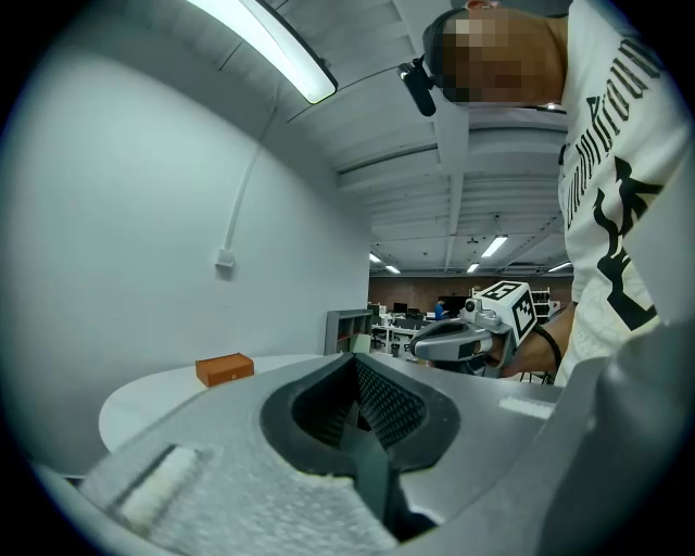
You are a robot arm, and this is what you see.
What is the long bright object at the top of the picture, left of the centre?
It is a ceiling light.
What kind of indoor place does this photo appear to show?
An office or workspace
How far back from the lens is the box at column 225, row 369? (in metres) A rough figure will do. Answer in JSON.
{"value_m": 0.57}
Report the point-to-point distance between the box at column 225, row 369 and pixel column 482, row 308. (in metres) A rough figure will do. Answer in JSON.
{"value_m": 0.93}
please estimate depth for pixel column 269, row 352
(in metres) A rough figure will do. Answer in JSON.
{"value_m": 1.04}
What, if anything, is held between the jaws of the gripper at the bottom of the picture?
Nothing clearly visible
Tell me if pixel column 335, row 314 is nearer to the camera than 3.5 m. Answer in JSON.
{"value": true}
